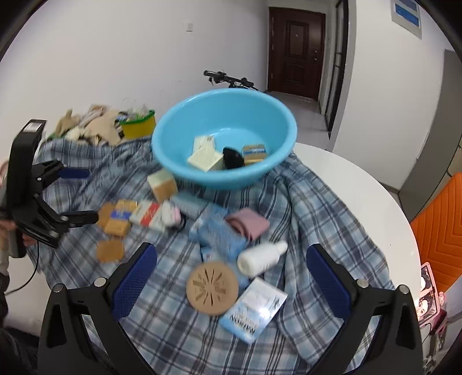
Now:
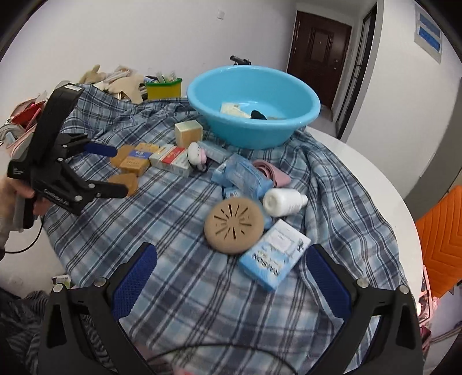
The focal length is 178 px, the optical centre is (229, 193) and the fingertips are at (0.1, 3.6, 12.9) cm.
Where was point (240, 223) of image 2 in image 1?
[216, 289]
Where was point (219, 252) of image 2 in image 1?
[202, 313]
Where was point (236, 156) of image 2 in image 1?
[211, 207]
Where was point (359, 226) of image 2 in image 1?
[345, 262]
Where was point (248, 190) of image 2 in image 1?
[222, 252]
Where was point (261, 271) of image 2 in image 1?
[238, 331]
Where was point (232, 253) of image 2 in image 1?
[212, 314]
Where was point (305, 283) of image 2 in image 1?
[283, 333]
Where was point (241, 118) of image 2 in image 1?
[209, 171]
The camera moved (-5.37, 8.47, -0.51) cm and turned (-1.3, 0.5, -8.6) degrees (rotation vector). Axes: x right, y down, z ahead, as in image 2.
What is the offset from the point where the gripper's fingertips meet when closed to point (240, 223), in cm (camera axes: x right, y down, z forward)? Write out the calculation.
Same point in image 1: (216, 289)
Lens distortion: too large to triangulate
Depth ≈ 22.9 cm
Right of the camera = (x - centre x) × depth / focal length = (240 - 229) × 22.9 / 178 = 1.4 cm
Down from the camera = (y - centre y) × depth / focal length = (223 - 193) × 22.9 / 178 = 3.9 cm
Offset = (right, down, depth) - fingertips = (1.4, 3.9, 22.9) - (0.1, 3.6, 12.9) = (1.3, 0.3, 10.0) cm
Is that point where the fingertips would close? no
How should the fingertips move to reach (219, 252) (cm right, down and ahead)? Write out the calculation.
Same point in image 1: (202, 313)
Lens distortion: too large to triangulate
Depth ≈ 22.3 cm
Right of the camera ≈ -1.3 cm
Down from the camera ≈ 7.7 cm
Offset = (right, down, depth) - fingertips = (-1.3, 7.7, 22.3) - (0.1, 3.6, 12.9) = (-1.4, 4.1, 9.4) cm
Is that point where the fingertips would close? no
